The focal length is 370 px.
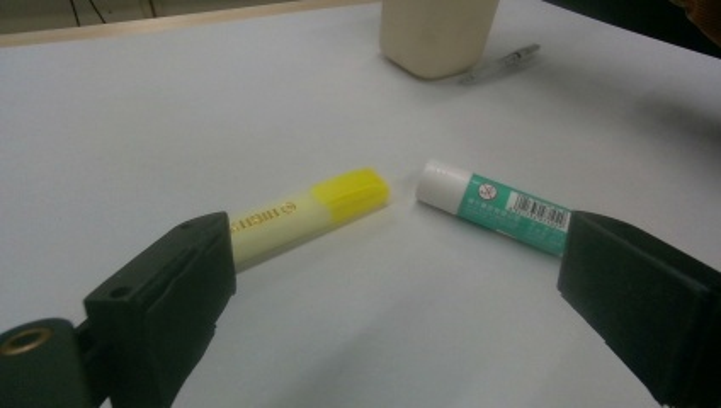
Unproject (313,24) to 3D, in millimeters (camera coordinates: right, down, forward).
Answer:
(-53, -202, 412)

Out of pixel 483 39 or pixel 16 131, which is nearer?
pixel 16 131

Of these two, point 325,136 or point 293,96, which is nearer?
point 325,136

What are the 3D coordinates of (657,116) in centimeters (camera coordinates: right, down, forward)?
(26.7, -7.9, 33.0)

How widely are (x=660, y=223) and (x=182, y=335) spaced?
27.1cm

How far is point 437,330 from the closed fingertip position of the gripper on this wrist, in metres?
0.07

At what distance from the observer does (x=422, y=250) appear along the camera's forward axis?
19.4 centimetres

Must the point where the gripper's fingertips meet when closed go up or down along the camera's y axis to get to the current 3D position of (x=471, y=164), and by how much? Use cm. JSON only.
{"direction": "up", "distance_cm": 3.5}

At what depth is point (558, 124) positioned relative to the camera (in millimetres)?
302

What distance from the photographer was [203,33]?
1.207 ft

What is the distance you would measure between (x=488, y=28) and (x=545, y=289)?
25.0 cm

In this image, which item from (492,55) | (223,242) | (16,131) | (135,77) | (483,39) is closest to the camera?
(223,242)

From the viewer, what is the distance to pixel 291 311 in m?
0.16

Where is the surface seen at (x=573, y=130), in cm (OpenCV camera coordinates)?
(17.3, -6.1, 29.8)

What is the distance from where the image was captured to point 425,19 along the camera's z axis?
29.7cm

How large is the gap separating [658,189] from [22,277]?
0.37m

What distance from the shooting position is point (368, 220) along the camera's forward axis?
205 millimetres

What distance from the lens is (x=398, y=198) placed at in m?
0.22

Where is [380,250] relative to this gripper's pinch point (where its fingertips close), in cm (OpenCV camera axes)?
(0.0, 1.6, 7.7)

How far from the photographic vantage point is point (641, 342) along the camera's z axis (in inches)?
2.70

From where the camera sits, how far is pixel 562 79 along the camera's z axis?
1.215 feet

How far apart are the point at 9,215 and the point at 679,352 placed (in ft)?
0.86

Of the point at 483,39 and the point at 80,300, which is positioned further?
the point at 483,39

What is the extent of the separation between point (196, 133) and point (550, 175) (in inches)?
9.52

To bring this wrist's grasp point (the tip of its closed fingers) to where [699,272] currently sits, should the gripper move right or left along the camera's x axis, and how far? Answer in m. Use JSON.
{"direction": "right", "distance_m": 0.048}

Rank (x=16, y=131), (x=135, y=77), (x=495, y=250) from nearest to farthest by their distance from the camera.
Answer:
(x=495, y=250) < (x=16, y=131) < (x=135, y=77)

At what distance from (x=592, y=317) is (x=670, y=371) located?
1.9 cm
